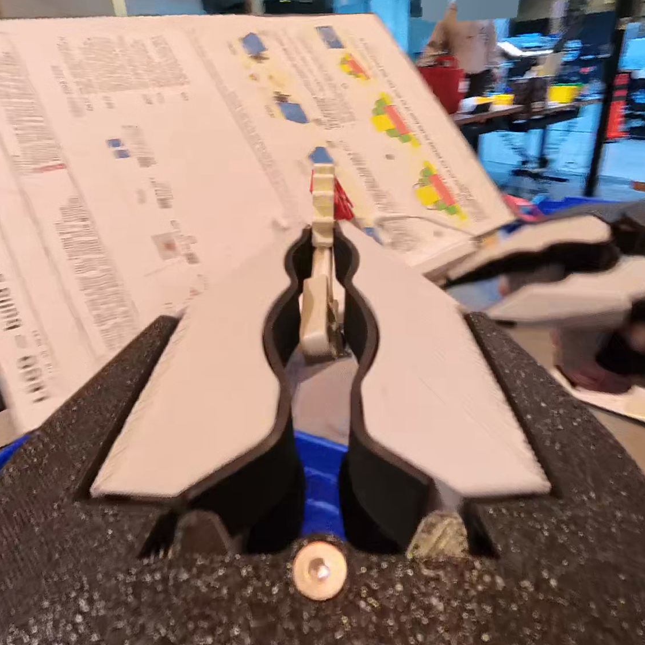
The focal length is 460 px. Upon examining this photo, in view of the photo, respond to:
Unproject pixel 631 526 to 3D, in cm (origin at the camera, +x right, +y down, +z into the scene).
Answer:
(3.9, 2.5, 6.2)

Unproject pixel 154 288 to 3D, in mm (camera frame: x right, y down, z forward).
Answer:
(-104, -24, 288)

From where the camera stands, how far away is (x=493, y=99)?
295.0 centimetres

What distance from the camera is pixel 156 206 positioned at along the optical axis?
0.307 m

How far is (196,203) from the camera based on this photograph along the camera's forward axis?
319 mm

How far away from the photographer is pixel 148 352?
8.7 cm

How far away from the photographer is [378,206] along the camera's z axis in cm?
39.0

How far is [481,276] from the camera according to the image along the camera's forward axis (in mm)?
250

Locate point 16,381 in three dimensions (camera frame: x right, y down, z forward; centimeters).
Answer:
(-15.7, 2.7, 24.4)

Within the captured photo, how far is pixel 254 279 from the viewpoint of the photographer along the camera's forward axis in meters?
0.106

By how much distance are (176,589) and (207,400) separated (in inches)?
1.17

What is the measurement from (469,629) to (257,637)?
21 mm

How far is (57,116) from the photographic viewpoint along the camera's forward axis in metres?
0.299

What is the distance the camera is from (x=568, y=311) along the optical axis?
8.40 inches
